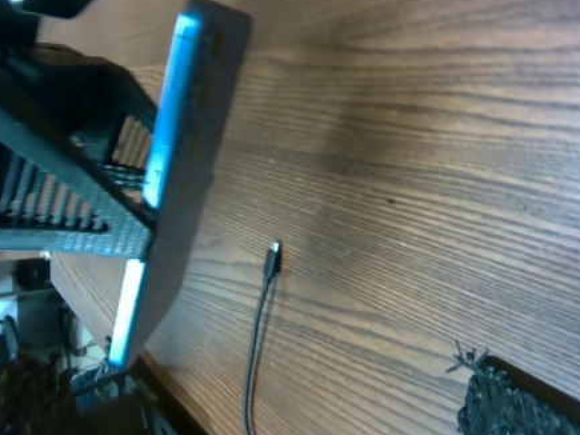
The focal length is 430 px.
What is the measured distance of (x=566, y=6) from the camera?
0.618 feet

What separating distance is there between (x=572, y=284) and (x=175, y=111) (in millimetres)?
179

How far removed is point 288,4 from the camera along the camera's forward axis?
12.29 inches

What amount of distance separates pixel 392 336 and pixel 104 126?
20.1 centimetres

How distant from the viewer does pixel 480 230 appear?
22.0 cm

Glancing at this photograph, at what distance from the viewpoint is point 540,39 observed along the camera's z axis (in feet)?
0.643

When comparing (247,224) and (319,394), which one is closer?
(319,394)

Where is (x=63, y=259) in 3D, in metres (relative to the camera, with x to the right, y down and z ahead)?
(-0.438, 0.081, 0.807)

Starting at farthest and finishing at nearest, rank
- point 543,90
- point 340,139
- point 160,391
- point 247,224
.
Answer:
point 160,391, point 247,224, point 340,139, point 543,90

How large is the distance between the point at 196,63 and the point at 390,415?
23.0cm

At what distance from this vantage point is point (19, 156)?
0.468 ft

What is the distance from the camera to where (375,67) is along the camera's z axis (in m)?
0.260

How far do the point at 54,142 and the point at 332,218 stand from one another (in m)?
0.188

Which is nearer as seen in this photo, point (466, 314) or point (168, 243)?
point (168, 243)

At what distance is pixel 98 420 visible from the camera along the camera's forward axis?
16.87 inches

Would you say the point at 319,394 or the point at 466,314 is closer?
the point at 466,314

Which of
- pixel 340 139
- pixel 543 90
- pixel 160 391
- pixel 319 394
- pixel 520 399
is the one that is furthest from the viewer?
pixel 160 391

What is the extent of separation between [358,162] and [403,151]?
0.032m

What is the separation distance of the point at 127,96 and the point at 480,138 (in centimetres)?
17.8

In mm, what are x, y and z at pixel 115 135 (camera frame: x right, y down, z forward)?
(-93, -43, 223)

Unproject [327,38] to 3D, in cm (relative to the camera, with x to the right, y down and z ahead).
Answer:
(2.4, -11.8, 28.7)

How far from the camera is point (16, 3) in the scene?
162 millimetres

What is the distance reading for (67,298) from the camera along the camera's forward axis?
2.600 feet
